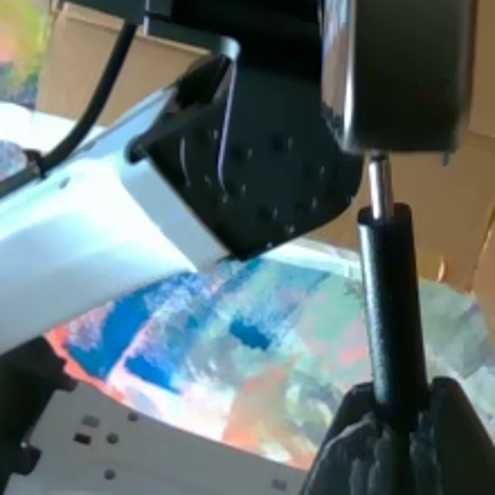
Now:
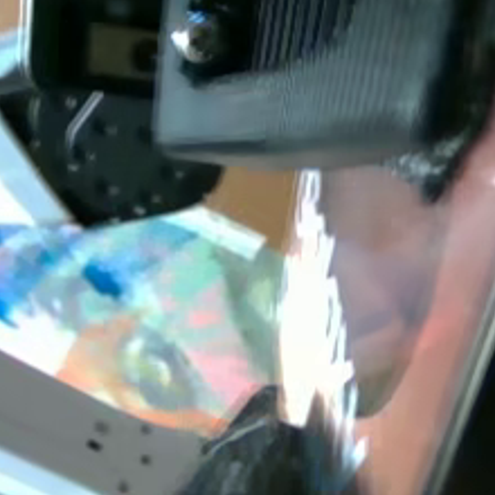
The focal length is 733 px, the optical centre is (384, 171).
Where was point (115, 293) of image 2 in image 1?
[264, 344]
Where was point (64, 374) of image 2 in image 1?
[231, 432]
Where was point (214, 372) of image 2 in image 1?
hidden
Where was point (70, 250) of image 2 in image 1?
[214, 311]
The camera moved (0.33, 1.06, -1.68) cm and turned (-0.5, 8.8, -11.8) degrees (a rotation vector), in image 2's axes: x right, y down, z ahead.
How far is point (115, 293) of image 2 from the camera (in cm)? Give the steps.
Match in image 1: (264, 344)
Lens distortion: small
Corrected for the turn = (264, 344) rotated by (0.5, -8.8, 11.8) degrees = (111, 303)
Shift in y = 303 - 293 = 10 px
Pixels from centre = 303 - 171 = 132 px
Depth = (focal length × move down - pixels from centre × move ahead) / shift = (733 × 1.06 - 132 × (-1.68)) / 10 = (776.98 - (-221.76)) / 10 = 998.74 / 10 = 99.9 cm
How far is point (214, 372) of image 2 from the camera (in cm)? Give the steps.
Match in image 1: hidden, so can't triangulate
Depth ≈ 104.6 cm
